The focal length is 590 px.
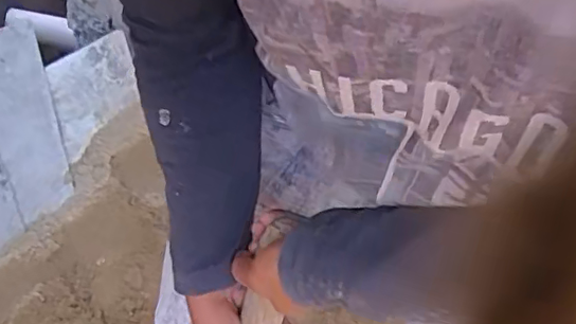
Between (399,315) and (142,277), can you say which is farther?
(142,277)

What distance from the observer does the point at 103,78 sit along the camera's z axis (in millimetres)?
1288

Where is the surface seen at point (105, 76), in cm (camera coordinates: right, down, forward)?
(-39.9, -18.3, 129.0)

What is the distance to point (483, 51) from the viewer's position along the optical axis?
0.957 feet

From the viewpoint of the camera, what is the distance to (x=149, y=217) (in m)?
1.33

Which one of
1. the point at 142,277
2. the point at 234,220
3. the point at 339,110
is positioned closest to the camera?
the point at 339,110

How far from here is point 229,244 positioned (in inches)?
20.74

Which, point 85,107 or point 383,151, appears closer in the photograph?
point 383,151

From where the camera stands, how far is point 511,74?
28.4 centimetres

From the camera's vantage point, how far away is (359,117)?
382 millimetres

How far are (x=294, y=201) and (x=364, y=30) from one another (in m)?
0.36

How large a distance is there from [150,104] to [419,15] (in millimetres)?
278

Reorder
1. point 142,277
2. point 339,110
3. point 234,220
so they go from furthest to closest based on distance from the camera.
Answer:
point 142,277
point 234,220
point 339,110

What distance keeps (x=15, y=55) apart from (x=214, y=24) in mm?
795

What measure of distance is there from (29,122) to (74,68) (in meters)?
0.15

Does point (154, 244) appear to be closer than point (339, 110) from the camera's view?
No

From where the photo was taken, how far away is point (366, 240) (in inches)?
16.56

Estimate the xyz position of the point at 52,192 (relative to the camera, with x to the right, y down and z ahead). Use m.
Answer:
(-0.501, 0.063, 1.220)

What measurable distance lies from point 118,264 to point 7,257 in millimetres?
233

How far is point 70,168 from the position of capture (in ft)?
4.13

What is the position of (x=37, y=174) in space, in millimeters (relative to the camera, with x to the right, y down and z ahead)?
(-516, 24, 1183)

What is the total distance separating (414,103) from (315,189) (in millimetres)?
291

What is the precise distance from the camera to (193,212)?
51.4 cm
